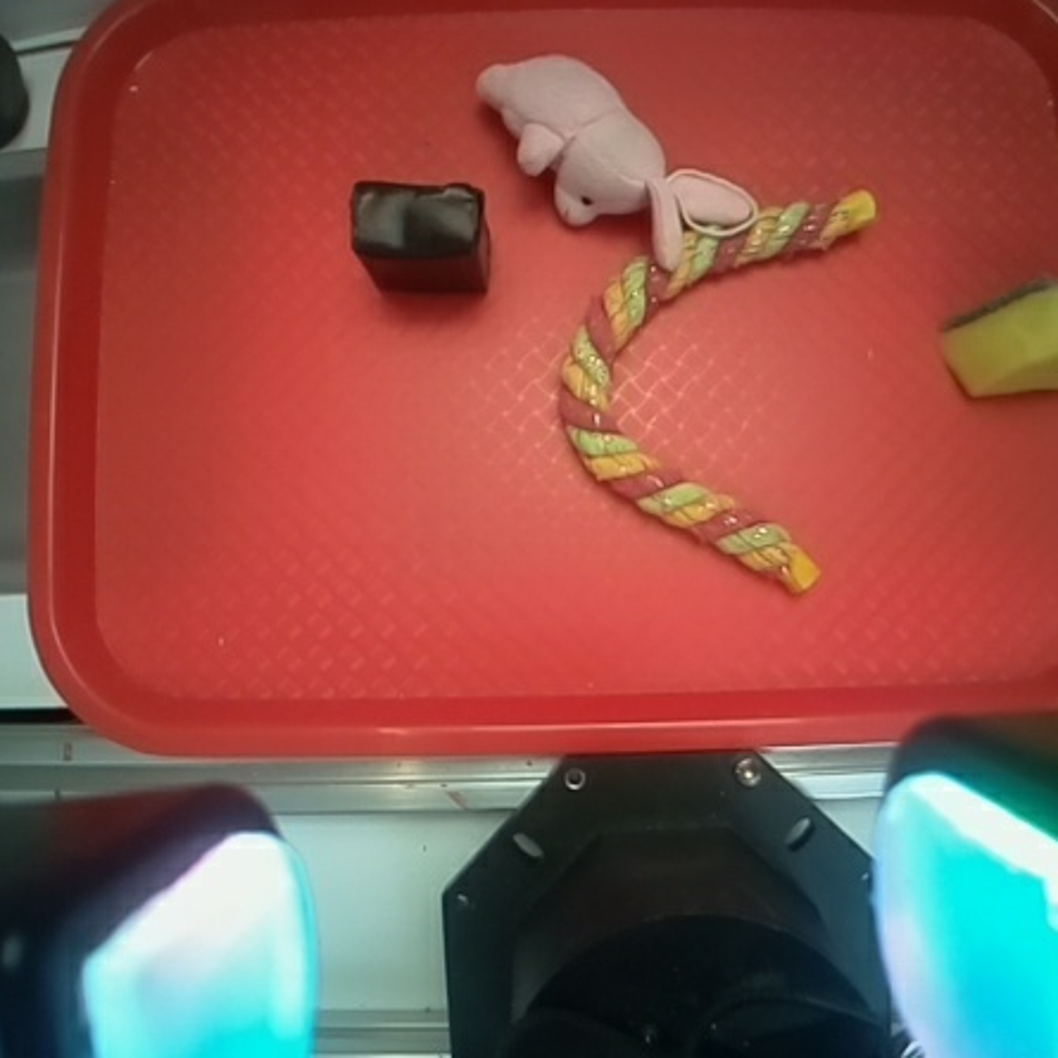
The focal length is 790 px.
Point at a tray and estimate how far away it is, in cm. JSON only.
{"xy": [310, 569], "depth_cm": 28.1}
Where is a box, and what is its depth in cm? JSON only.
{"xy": [422, 234], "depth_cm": 24.3}
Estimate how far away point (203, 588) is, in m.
0.28
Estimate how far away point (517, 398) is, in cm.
28.6
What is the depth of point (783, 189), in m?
0.29
